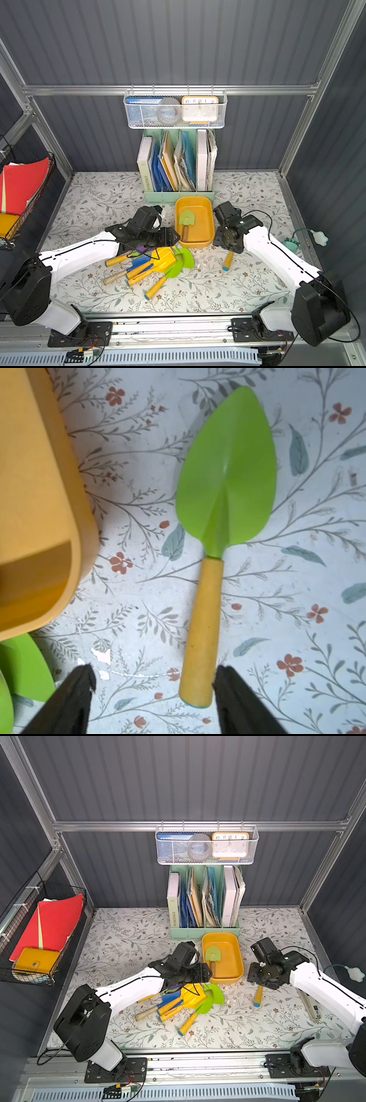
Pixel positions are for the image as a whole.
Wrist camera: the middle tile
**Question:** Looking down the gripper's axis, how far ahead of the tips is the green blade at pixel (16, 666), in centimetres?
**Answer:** 8.8

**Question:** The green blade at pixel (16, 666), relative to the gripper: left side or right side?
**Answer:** left

